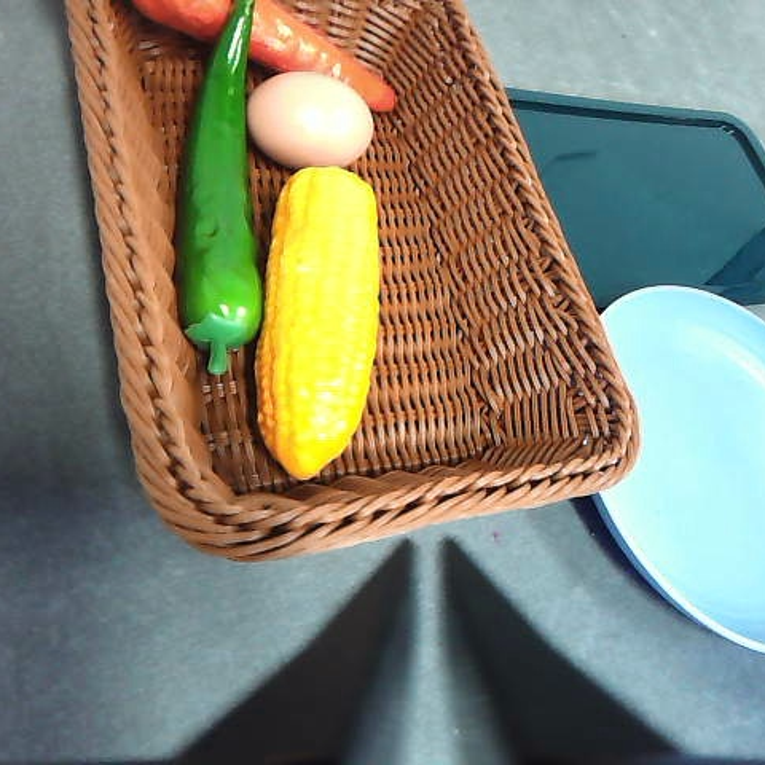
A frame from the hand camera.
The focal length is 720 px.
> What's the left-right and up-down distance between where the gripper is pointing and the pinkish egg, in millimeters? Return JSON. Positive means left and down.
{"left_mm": 56, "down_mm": -68}
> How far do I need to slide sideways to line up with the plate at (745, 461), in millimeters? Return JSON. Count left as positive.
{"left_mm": -179}
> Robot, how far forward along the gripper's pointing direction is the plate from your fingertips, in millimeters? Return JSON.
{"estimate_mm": 268}
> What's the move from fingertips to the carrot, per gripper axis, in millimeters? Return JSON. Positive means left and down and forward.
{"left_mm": 62, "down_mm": -100, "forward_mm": 284}
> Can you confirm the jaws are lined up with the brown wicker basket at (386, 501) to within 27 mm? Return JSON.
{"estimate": false}
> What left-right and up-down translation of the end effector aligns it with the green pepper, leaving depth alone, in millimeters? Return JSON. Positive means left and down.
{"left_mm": 88, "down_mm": -35}
